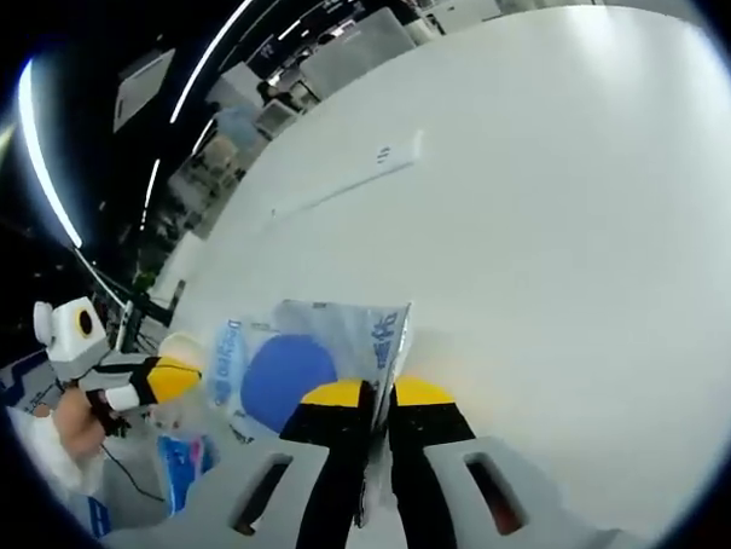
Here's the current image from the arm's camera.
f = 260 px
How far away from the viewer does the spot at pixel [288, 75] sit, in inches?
about 96 in

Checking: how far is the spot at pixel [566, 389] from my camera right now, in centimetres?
about 7 cm

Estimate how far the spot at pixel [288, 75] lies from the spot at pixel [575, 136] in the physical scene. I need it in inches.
about 141 in

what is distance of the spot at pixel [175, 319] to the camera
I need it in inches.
about 22 in

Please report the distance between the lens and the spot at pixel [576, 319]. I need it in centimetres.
about 8 cm

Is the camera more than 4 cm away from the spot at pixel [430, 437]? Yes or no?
yes

